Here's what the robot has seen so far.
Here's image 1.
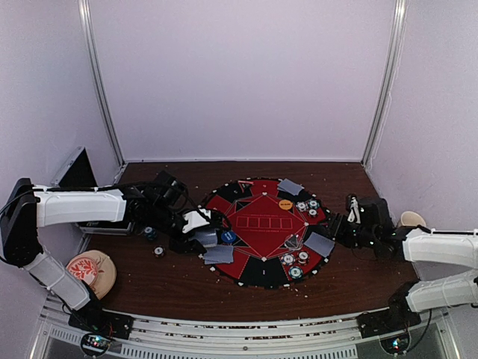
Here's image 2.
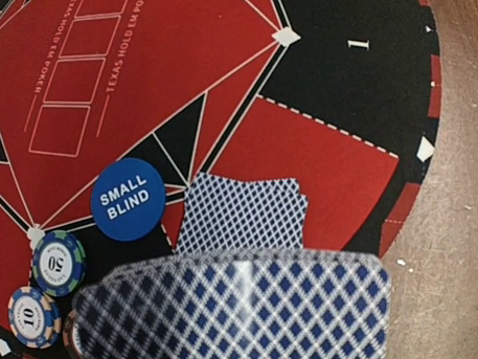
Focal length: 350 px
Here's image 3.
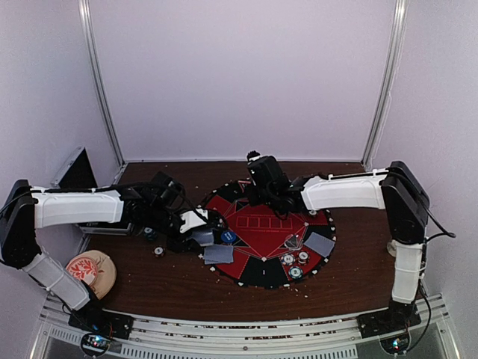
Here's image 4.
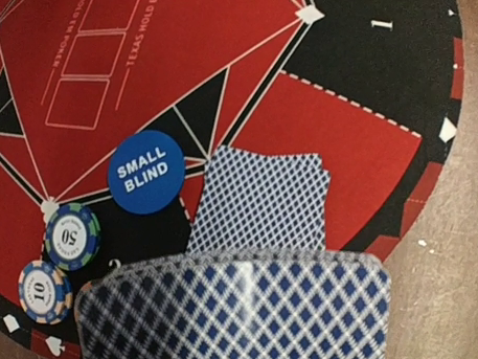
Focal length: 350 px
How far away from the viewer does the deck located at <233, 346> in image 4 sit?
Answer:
about 5.8 cm
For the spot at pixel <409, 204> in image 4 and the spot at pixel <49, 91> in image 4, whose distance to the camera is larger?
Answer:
the spot at pixel <49, 91> in image 4
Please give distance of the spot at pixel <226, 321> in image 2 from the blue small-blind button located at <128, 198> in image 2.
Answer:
about 15.1 cm
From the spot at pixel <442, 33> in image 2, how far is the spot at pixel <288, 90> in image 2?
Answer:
about 11.6 cm
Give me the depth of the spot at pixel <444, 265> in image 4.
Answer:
about 16.0 cm
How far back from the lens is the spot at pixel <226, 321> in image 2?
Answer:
about 5.8 cm
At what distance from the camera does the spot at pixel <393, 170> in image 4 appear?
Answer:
about 17.3 cm
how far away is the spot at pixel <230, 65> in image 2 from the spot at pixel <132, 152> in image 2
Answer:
about 7.9 cm
